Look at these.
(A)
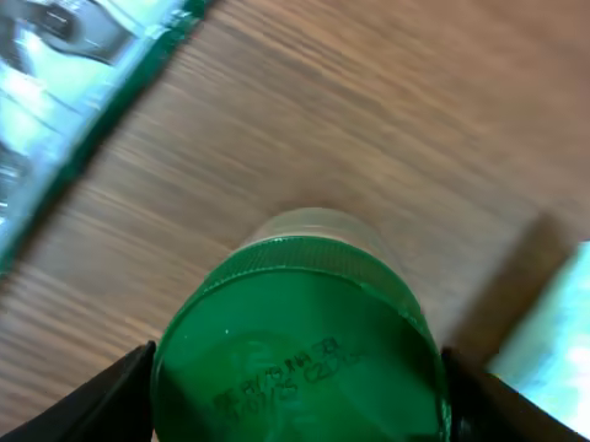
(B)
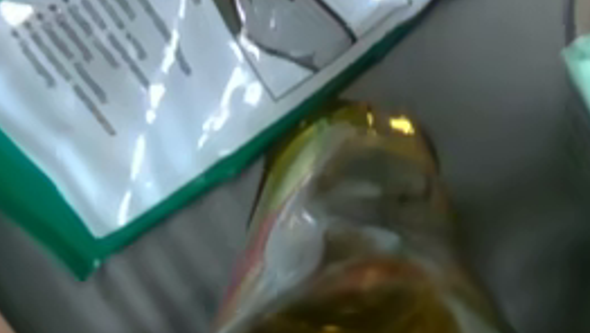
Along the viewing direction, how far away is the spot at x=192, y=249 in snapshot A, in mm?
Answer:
Approximately 165 mm.
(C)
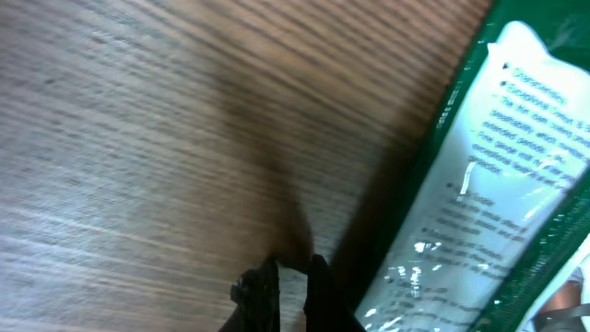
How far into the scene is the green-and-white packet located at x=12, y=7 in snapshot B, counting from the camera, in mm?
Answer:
Approximately 170 mm.
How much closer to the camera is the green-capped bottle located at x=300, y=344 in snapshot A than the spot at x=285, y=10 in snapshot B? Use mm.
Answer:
86 mm.
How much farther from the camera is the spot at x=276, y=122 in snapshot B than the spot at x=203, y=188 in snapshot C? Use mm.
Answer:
90 mm.
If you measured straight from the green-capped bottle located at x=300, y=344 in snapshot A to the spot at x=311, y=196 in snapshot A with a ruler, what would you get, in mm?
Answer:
Approximately 91 mm.
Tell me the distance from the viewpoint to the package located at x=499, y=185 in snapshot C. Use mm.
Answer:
Approximately 90 mm.
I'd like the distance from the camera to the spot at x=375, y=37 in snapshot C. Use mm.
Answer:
Approximately 81 mm.
